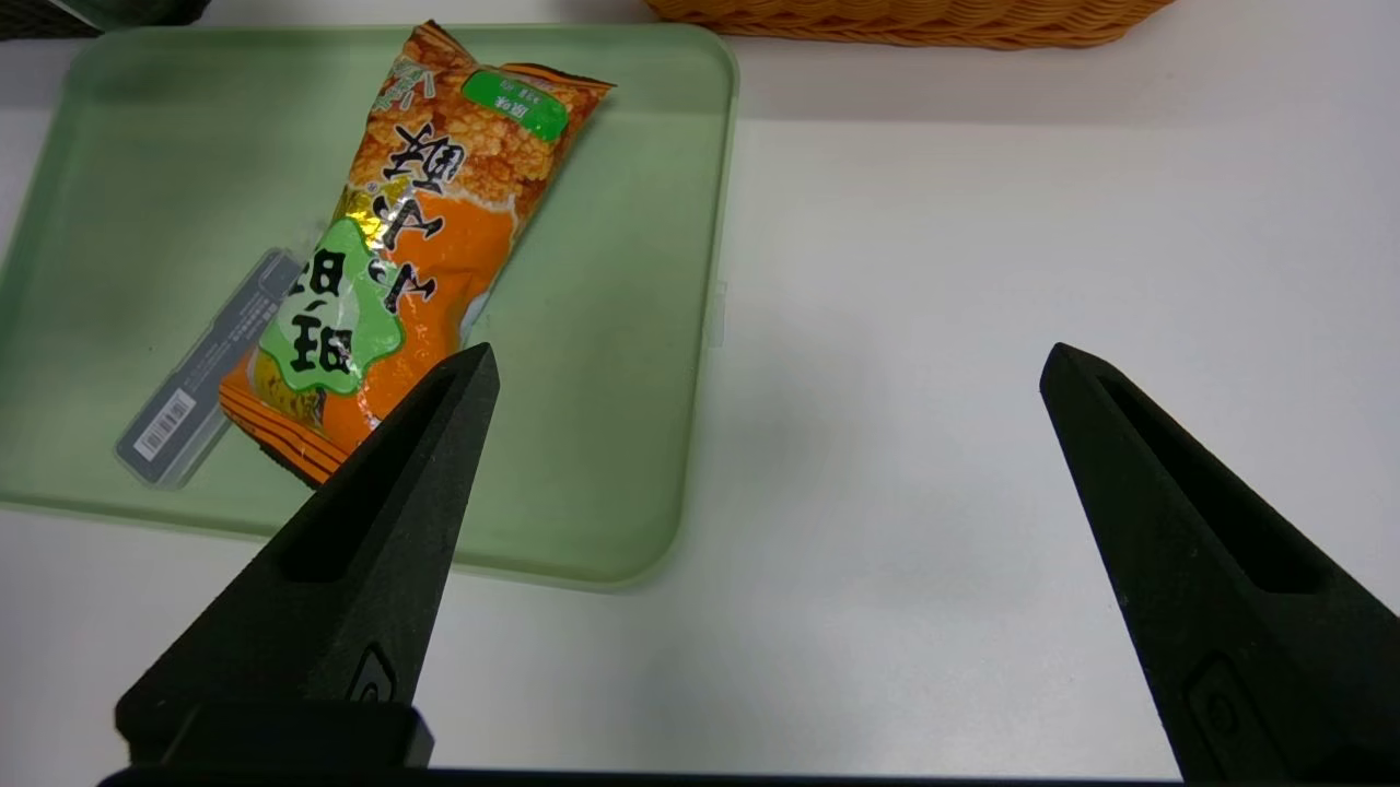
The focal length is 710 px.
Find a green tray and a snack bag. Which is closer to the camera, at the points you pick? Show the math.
Green tray: pixel (206, 129), depth: about 38.8 cm
Snack bag: pixel (474, 124), depth: about 29.4 cm
Depths: 29.4 < 38.8
Answer: snack bag
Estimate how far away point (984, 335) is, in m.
0.302
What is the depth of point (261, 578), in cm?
7.1
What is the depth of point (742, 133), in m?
0.342
